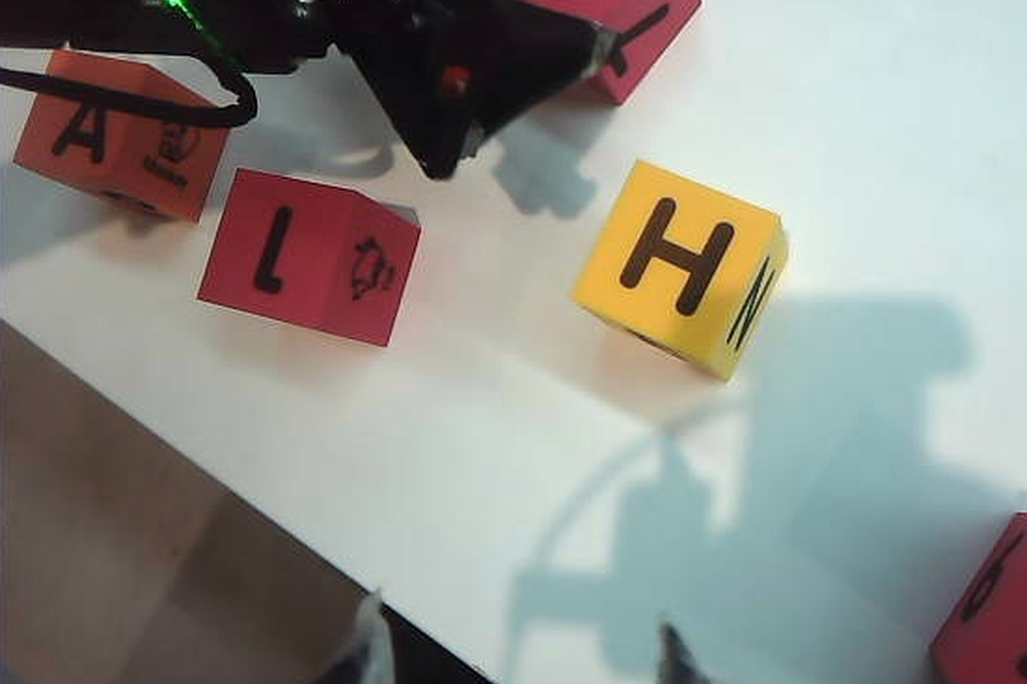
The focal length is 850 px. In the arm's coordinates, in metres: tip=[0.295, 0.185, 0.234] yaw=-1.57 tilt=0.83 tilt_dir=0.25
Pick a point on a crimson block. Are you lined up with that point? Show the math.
Crimson block: at (306, 252)
Spot straight below the gripper: (738, 570)
Error right in the picture ≈ -0.141 m
Error up in the picture ≈ 0.104 m
Picture right, in the arm's axes = (cos(yaw), sin(yaw)) = (cos(-1.57), sin(-1.57)) = (0.001, -1.000)
Picture up, in the arm's axes = (-sin(yaw), cos(yaw)) = (1.000, 0.001)
Move = error right × picture right + error up × picture up = -0.141 × (0.001, -1.000) + 0.104 × (1.000, 0.001) = (0.104, 0.141) m
Goal = tip + move = (0.295, 0.185) + (0.104, 0.141) = (0.399, 0.326) m
Distance to move = √(0.104² + 0.141²) = 0.175 m
Lined up (within 0.02 m)? 0.175 ≥ 0.02, so no
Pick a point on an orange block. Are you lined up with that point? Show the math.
Orange block: at (153, 166)
Spot straight below the gripper: (738, 570)
Error right in the picture ≈ -0.227 m
Error up in the picture ≈ 0.150 m
Picture right, in the arm's axes = (cos(yaw), sin(yaw)) = (cos(-1.57), sin(-1.57)) = (0.001, -1.000)
Picture up, in the arm's axes = (-sin(yaw), cos(yaw)) = (1.000, 0.001)
Move = error right × picture right + error up × picture up = -0.227 × (0.001, -1.000) + 0.150 × (1.000, 0.001) = (0.150, 0.227) m
Goal = tip + move = (0.295, 0.185) + (0.150, 0.227) = (0.445, 0.412) m
Distance to move = √(0.150² + 0.227²) = 0.272 m
Lined up (within 0.02 m)? 0.272 ≥ 0.02, so no
